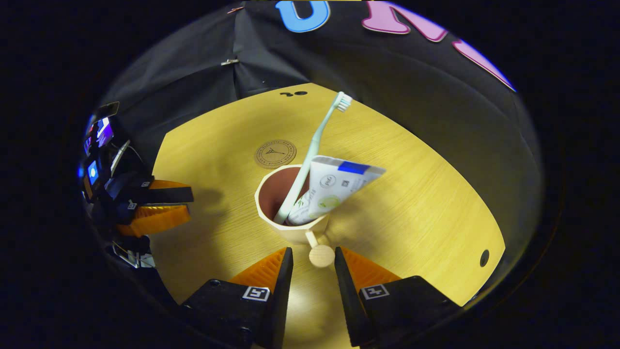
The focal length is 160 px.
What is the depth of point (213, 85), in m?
0.690
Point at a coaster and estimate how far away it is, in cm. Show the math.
Pixel: (274, 154)
Endpoints: (255, 160), (295, 146)
Span in pixels = √((295 - 255)² + (160 - 146)²) = 42 px
Actual span ≈ 9.0 cm
Distance from the camera = focal length × actual span / span in pixels = 160 × 9.0 / 42 = 34.3 cm
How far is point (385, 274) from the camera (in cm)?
8.2
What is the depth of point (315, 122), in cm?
38.8
